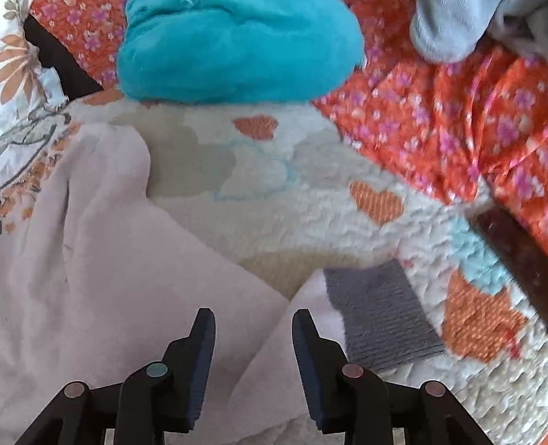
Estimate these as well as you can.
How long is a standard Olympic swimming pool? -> 50 metres
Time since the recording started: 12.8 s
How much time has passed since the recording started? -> 12.8 seconds have passed since the recording started.
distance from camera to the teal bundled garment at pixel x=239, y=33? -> 287 mm
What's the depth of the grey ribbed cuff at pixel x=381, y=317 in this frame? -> 171 mm
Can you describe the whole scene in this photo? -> Several pieces of clothing or fabric lie on a bed-like surface covered with a pale cloth patterned with orange hearts. A pale pinkish garment with a dark grey end is in front, a teal bundle sits at the top, and red floral fabric lies behind. Two black gripper fingers reach in from the bottom edge.
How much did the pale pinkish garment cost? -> The photo can't tell us its price.
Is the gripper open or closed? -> The gripper is open, with a gap between its two fingers.
